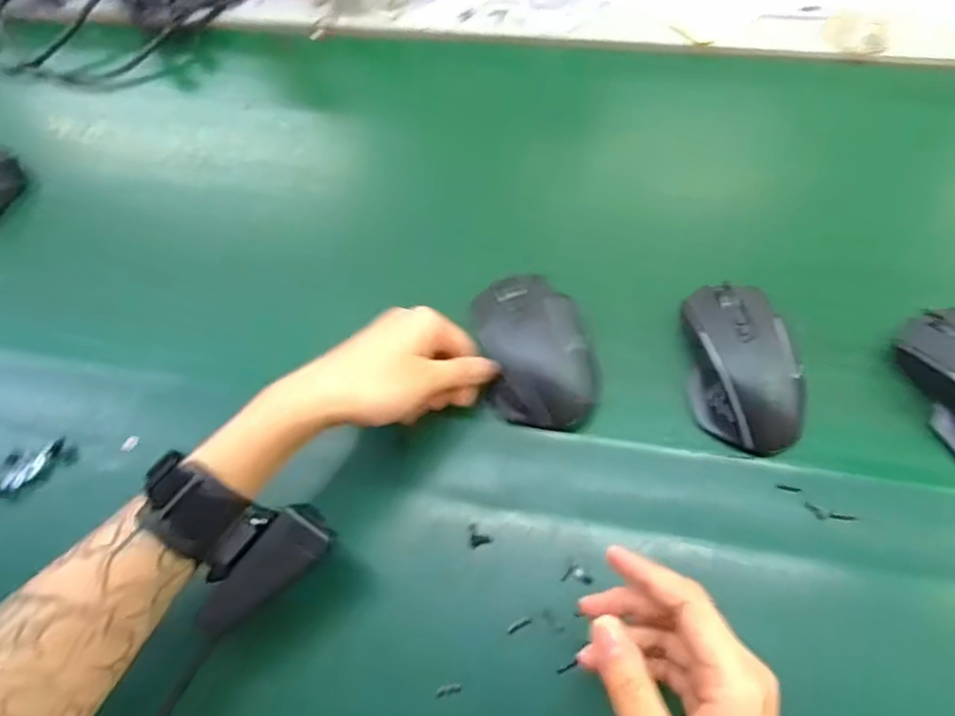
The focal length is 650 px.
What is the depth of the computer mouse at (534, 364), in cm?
43.7
